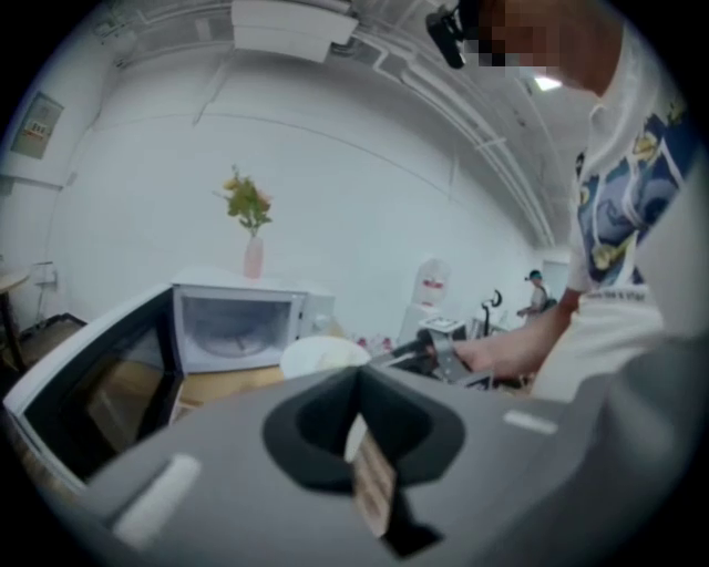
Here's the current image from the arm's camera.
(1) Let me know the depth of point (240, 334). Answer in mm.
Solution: 489 millimeters.
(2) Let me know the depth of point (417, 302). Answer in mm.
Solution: 1649 millimeters.
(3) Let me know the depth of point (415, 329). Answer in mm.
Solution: 1554 millimeters.
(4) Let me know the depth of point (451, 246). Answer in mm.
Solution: 1839 millimeters.
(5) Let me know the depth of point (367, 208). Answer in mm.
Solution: 1343 millimeters.
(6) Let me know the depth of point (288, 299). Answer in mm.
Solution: 436 millimeters.
